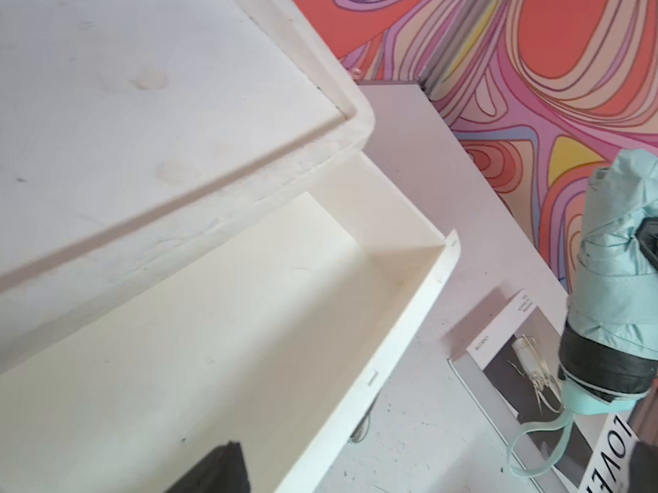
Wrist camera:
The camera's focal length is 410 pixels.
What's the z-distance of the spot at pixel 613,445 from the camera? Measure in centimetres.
48.4 centimetres
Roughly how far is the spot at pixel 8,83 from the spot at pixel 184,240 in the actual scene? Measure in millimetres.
99 millimetres
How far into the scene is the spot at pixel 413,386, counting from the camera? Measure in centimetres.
48.3 centimetres
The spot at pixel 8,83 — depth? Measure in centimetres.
22.0 centimetres
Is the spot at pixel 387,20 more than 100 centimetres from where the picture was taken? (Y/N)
N
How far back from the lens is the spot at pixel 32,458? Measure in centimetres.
21.9 centimetres
